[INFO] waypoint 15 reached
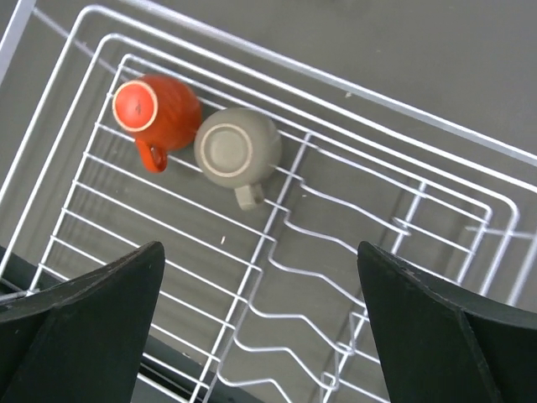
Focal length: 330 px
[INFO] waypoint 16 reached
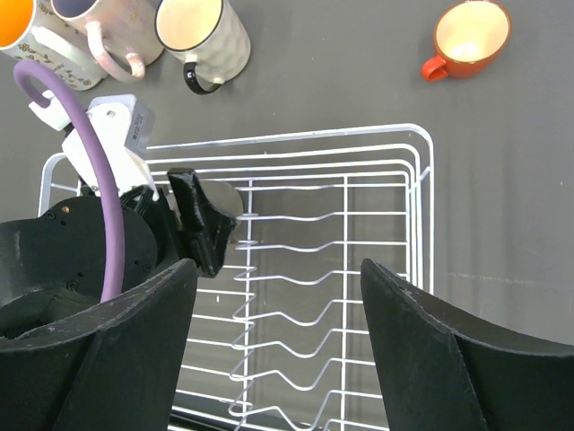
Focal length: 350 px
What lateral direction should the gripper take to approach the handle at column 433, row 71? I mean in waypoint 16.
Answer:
right
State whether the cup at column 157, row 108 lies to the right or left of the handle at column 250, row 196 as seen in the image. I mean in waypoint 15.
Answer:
left
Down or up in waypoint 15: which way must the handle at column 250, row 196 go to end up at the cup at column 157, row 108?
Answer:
up
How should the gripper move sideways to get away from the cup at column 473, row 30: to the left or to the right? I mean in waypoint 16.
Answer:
left
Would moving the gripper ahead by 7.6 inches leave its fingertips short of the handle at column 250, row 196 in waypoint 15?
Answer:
No
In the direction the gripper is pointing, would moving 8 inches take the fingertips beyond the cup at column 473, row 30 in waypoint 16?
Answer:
No
